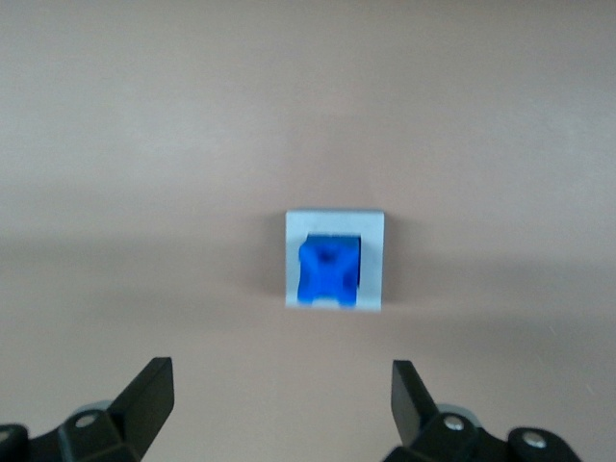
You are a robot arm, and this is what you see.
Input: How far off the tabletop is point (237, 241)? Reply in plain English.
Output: Measured up from the tabletop, point (237, 241) is at 0.000 metres.
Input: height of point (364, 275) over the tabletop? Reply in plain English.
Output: Point (364, 275) is 0.069 metres above the tabletop.
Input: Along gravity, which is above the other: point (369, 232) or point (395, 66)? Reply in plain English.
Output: The one that's higher is point (369, 232).
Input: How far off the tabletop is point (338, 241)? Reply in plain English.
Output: Point (338, 241) is 0.077 metres above the tabletop.
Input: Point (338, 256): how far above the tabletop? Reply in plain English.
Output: Point (338, 256) is 0.083 metres above the tabletop.
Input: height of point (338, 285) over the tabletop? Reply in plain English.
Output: Measured up from the tabletop, point (338, 285) is at 0.083 metres.
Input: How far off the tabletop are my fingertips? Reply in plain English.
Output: To bring its tips level with the tabletop, the hand must descend 0.273 metres.
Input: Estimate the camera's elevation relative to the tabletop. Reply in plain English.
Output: The camera is 0.419 metres above the tabletop.
